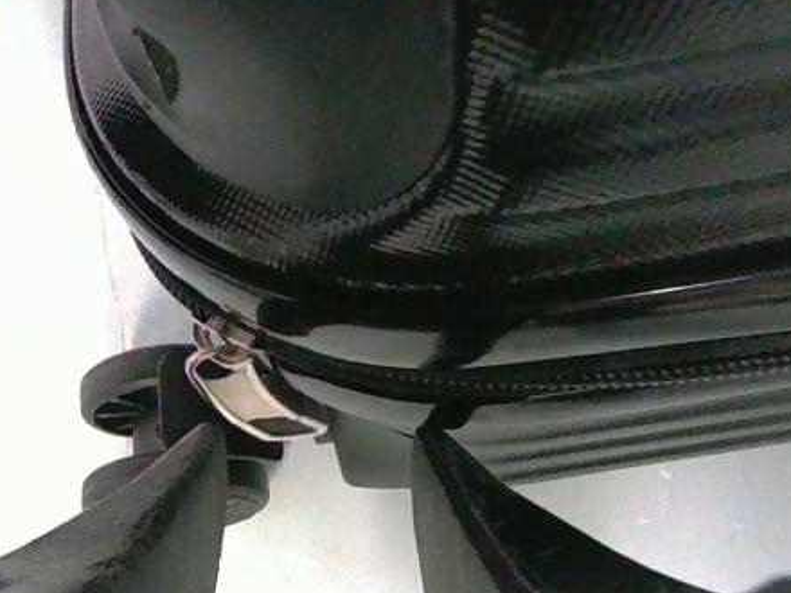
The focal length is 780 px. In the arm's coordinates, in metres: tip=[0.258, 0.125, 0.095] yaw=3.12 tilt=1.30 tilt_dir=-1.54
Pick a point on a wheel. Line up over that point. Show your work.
Wheel: at (247, 491)
Where the gripper would land: (380, 532)
Error right in the image ≈ -0.035 m
Error up in the image ≈ 0.009 m
Image right, in the arm's axes = (cos(yaw), sin(yaw)) = (cos(3.12), sin(3.12)) = (-1.000, 0.022)
Image up, in the arm's axes = (-sin(yaw), cos(yaw)) = (-0.022, -1.000)
Move = error right × image right + error up × image up = -0.035 × (-1.000, 0.022) + 0.009 × (-0.022, -1.000) = (0.035, -0.010) m
Goal = tip + move = (0.258, 0.125) + (0.035, -0.010) = (0.293, 0.115) m
Length of the move = √(0.035² + (-0.010)²) = 0.036 m
Lined up already (within 0.02 m)? 0.036 ≥ 0.02, so no
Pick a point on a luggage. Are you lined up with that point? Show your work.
Luggage: at (590, 194)
Where the gripper would land: (380, 532)
Error right in the image ≈ 0.044 m
Error up in the image ≈ 0.003 m
Image right, in the arm's axes = (cos(yaw), sin(yaw)) = (cos(3.12), sin(3.12)) = (-1.000, 0.022)
Image up, in the arm's axes = (-sin(yaw), cos(yaw)) = (-0.022, -1.000)
Move = error right × image right + error up × image up = 0.044 × (-1.000, 0.022) + 0.003 × (-0.022, -1.000) = (-0.044, -0.002) m
Goal = tip + move = (0.258, 0.125) + (-0.044, -0.002) = (0.214, 0.123) m
Length of the move = √((-0.044)² + (-0.002)²) = 0.044 m
Lined up (within 0.02 m)? 0.044 ≥ 0.02, so no
